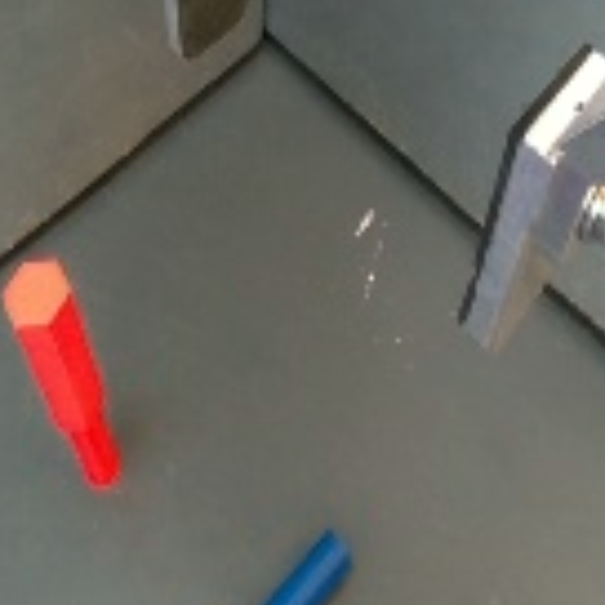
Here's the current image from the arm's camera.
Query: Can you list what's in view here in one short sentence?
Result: There is a red hexagonal peg, part of a blue cylindrical rod, and metal gripper parts over a grey surface.
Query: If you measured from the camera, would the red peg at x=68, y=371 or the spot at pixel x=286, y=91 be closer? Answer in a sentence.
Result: The red peg at x=68, y=371 and the spot at pixel x=286, y=91 differ in depth, and the closer of them is the red peg at x=68, y=371.
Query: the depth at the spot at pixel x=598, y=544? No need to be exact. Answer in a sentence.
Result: The spot at pixel x=598, y=544 lies at roughly 301 mm from the camera.
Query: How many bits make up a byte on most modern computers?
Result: Eight bits
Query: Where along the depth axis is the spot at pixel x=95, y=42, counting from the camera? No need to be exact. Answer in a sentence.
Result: The spot at pixel x=95, y=42 appears at a camera distance of 374 mm.
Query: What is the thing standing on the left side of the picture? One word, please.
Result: Peg
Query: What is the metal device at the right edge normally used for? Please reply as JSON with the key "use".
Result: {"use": "gripping and holding objects"}
